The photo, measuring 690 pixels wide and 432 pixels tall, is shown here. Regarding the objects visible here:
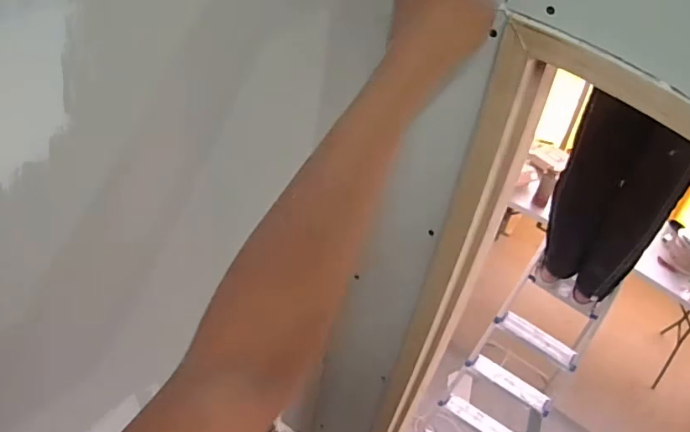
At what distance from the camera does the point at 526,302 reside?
227.4cm

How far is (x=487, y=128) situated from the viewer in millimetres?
456

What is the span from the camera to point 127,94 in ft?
0.922

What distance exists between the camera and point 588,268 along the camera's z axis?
1.313 meters

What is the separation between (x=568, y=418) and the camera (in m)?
2.144
